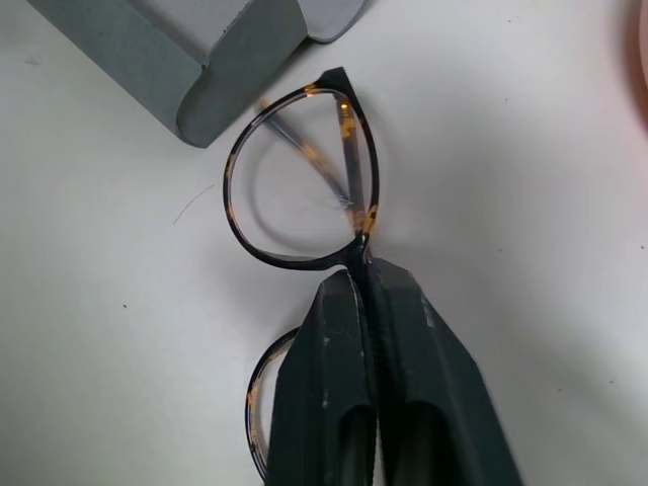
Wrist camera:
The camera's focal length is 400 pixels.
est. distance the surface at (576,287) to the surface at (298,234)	0.082 meters
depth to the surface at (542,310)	0.111 meters
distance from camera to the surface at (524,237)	0.118 meters
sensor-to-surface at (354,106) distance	0.126 meters
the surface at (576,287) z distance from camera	0.113 meters
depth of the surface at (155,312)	0.123 meters
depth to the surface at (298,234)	0.123 meters
